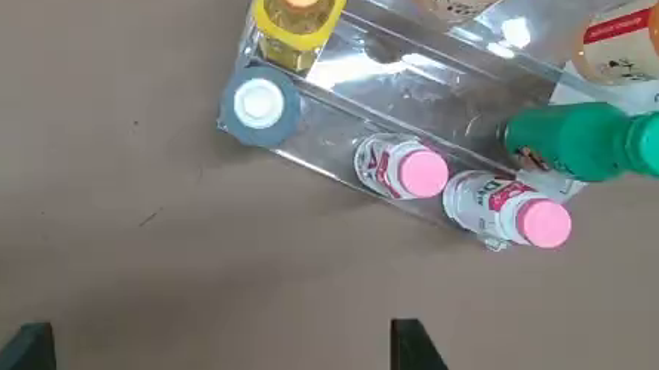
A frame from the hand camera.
### What is the current distance between the fingertips and the green bottle in cm? Round it. Number only.
38

